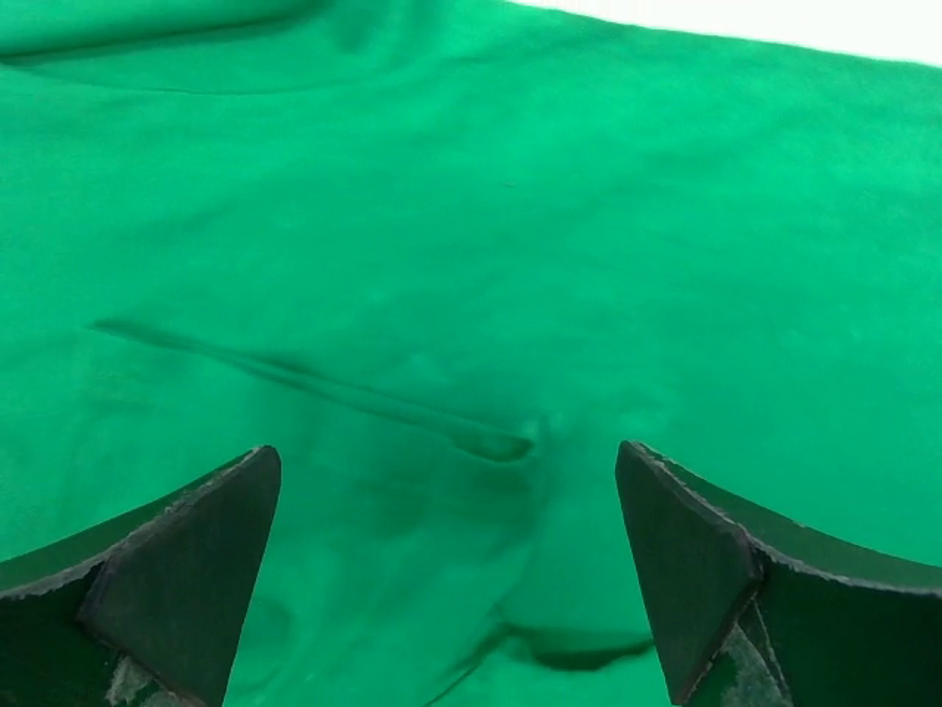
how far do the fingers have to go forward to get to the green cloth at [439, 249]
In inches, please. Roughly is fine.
3
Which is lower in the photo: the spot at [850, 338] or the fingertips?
the fingertips
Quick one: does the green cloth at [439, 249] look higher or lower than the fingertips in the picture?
higher
